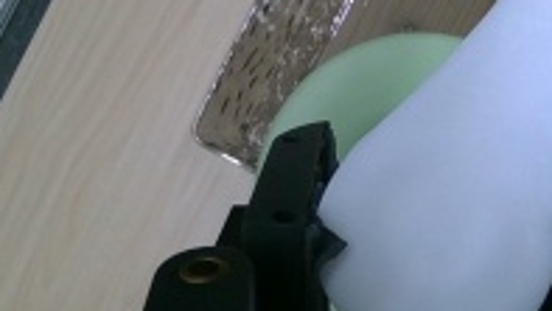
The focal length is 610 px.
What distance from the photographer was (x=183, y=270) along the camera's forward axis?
0.078m

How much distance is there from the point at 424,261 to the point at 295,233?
19mm

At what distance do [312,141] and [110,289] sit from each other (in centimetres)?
41.8

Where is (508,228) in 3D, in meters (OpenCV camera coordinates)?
(0.033, 0.010, 0.082)

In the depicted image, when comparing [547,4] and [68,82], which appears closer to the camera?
[547,4]

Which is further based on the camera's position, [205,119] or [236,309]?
[205,119]

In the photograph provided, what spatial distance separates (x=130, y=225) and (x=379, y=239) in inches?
16.71

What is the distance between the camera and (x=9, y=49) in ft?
4.124

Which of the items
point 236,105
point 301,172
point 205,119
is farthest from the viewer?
point 236,105

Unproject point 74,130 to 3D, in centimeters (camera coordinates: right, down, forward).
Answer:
(-15.8, -2.0, 50.7)

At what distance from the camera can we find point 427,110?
0.089 metres

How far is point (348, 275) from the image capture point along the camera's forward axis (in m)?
0.088

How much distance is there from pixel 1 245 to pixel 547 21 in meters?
0.519

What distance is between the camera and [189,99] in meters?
0.475

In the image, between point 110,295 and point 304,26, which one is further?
point 110,295

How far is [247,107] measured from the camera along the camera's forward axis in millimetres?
447

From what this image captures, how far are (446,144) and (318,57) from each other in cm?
36.2

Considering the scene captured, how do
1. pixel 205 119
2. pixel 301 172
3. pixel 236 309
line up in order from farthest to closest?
pixel 205 119, pixel 301 172, pixel 236 309

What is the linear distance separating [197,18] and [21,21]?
90.1 centimetres

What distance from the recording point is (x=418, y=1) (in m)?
0.418

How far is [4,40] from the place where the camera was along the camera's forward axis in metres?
1.261

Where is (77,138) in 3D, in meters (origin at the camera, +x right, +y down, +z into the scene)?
(-0.155, -0.014, 0.506)

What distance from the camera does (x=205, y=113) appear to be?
1.274 ft
